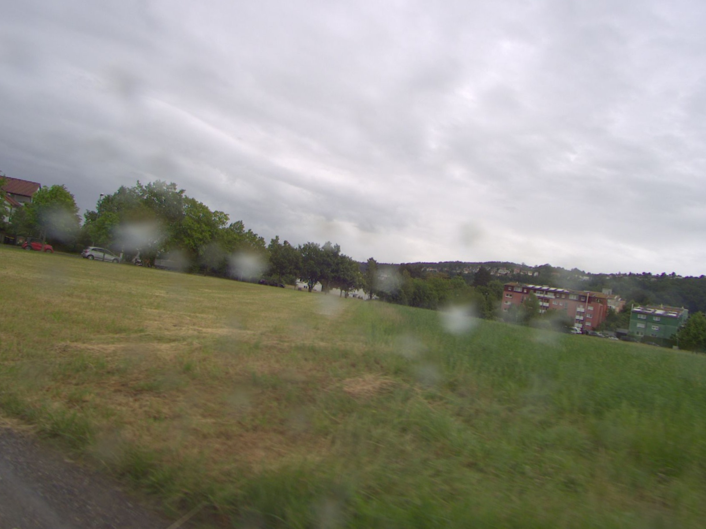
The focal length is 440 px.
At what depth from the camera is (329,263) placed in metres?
72.8

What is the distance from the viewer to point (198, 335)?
777 cm

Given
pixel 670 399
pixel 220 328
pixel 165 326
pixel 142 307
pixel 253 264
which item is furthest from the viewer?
pixel 253 264

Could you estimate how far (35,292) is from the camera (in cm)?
1060

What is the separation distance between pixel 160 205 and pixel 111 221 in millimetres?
5829

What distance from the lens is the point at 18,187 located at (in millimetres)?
66493

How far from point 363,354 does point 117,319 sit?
190 inches

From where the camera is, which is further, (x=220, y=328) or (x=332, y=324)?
(x=332, y=324)

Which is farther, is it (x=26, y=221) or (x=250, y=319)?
(x=26, y=221)

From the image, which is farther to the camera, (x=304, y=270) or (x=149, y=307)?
(x=304, y=270)

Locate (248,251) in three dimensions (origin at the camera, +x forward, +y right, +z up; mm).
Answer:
(60218, -14470, 1622)

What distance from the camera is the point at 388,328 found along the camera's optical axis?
13.8m

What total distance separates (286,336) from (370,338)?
6.87ft

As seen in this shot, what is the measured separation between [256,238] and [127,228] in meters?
16.5

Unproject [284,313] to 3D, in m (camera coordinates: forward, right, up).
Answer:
(16.62, -2.61, -1.80)

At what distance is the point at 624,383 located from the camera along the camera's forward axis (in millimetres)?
6760

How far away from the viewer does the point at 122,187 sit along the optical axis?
6578 cm

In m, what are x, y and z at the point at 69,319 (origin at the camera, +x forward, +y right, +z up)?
(7.59, -4.99, -0.94)

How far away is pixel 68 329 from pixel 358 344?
4.96 metres

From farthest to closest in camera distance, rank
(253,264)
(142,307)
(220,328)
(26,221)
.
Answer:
(253,264) → (26,221) → (142,307) → (220,328)

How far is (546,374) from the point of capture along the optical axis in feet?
22.2

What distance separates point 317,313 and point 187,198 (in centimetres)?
4334

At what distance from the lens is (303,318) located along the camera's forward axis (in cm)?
1539
